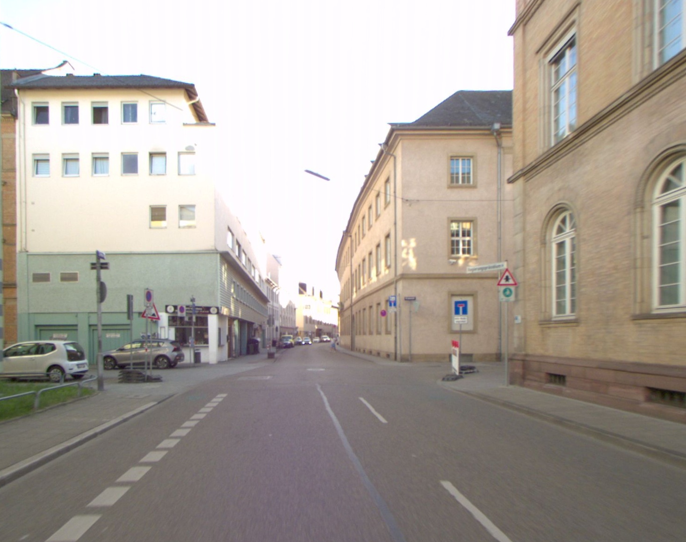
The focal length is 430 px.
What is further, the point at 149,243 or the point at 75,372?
the point at 149,243

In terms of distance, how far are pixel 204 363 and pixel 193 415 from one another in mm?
16466

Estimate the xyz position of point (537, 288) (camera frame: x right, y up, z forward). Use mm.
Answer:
(4952, -550, 11886)

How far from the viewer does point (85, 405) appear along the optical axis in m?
9.11

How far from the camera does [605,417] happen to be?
8.31 m

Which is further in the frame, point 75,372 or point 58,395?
point 75,372

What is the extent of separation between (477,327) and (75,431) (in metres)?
22.0

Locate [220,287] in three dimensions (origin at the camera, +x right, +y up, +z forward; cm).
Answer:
(-701, -98, 2349)

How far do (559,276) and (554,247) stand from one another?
736mm

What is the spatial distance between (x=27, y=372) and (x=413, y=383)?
13.2 metres

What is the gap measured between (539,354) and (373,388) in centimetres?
441

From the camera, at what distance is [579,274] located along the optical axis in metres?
10.2

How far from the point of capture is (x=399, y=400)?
10427 mm

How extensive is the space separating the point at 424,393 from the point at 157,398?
24.2ft

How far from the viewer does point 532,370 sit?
38.3 ft

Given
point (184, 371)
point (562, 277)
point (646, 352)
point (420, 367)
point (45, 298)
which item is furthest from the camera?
point (45, 298)

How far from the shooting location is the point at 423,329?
24.6 meters

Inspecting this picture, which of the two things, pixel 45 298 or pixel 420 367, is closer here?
pixel 420 367

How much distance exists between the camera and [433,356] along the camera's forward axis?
24453mm

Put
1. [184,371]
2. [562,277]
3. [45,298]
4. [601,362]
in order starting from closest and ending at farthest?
[601,362] < [562,277] < [184,371] < [45,298]

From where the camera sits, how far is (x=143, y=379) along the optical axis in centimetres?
1349

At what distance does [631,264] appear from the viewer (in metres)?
8.86

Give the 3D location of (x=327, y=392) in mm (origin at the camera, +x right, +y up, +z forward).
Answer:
(-485, -3305, 11253)
